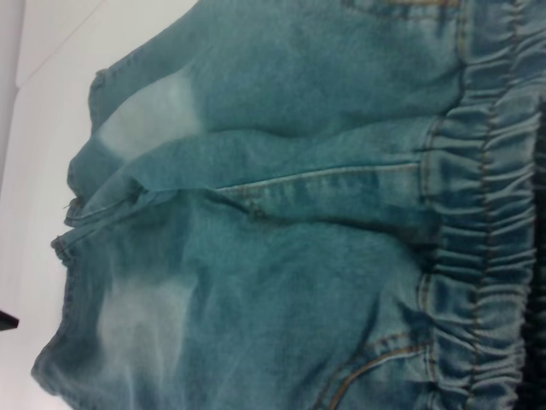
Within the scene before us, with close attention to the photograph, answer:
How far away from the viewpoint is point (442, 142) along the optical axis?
21.2cm

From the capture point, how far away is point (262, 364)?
29.8 centimetres

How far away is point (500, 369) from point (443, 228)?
0.190 feet

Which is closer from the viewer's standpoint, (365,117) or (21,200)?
(365,117)

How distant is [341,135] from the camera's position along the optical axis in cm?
25.8

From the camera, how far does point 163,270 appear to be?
0.400 meters

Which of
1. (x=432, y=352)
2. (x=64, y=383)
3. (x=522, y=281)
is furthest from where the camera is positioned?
(x=64, y=383)

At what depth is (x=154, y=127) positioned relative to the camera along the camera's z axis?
1.361 ft

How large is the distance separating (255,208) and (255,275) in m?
0.041

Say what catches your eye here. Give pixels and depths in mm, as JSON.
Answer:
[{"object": "shorts", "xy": [281, 222], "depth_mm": 302}]

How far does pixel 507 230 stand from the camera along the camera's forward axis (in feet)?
0.641

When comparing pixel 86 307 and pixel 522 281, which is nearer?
pixel 522 281

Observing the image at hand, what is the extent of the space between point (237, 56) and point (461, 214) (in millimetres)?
172

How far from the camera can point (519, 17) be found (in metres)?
0.197

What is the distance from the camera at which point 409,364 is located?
0.735ft

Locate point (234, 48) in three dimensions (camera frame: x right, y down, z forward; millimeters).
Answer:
(-27, -96, 315)

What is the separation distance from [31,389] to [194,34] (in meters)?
0.442

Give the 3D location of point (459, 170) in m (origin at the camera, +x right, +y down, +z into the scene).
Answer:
(0.072, -0.014, 0.206)
